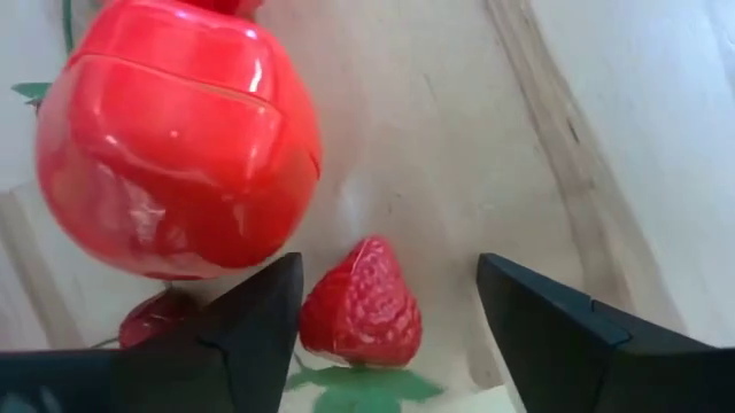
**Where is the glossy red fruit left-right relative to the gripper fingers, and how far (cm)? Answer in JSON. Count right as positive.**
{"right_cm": -4.0}

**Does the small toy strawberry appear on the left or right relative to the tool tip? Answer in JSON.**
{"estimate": "left"}

